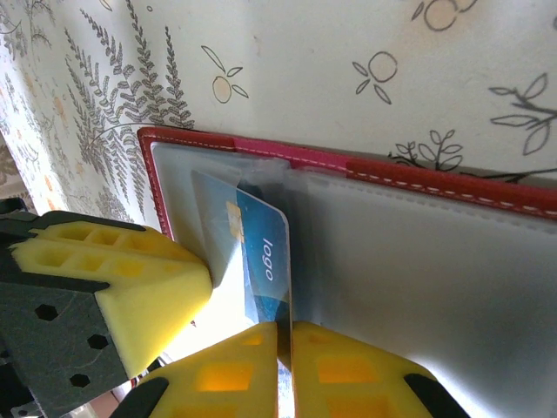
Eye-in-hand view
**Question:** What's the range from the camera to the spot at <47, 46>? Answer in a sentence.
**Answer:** From the viewpoint of this photo, the spot at <47, 46> is 19cm away.

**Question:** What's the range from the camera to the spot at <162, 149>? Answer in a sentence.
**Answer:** From the viewpoint of this photo, the spot at <162, 149> is 13cm away.

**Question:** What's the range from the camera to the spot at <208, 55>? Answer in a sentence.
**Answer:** From the viewpoint of this photo, the spot at <208, 55> is 10cm away.

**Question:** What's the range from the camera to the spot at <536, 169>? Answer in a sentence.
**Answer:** From the viewpoint of this photo, the spot at <536, 169> is 5cm away.

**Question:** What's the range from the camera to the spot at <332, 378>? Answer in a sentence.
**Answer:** From the viewpoint of this photo, the spot at <332, 378> is 7cm away.

